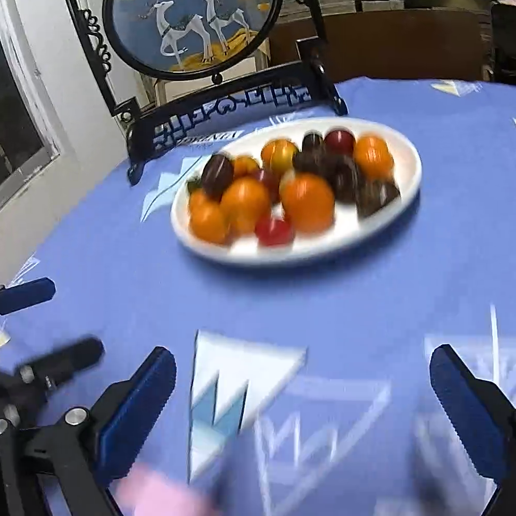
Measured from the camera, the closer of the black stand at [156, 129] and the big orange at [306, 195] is the big orange.
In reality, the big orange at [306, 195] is 44mm wide.
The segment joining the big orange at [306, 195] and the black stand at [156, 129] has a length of 418mm.
